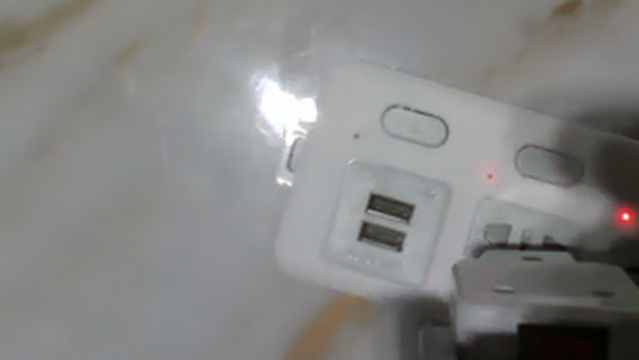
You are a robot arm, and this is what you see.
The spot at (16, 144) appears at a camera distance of 312 millimetres.
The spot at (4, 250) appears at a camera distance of 314 millimetres.
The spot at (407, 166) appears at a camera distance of 266 millimetres.
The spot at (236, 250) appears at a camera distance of 305 millimetres.
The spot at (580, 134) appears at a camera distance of 261 millimetres.
